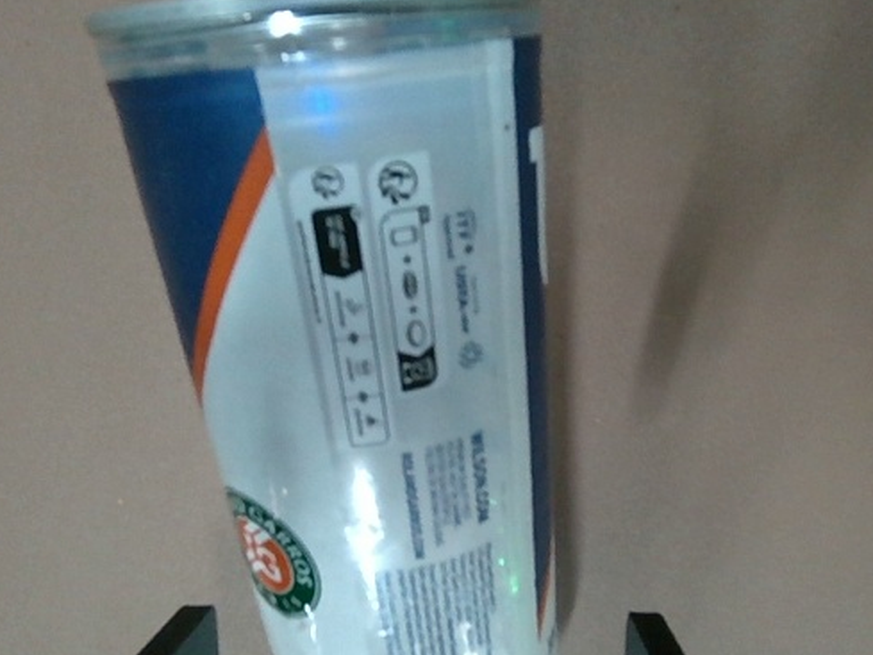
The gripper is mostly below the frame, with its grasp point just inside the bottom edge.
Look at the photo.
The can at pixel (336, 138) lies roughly 12.0 centimetres from the fingertips.
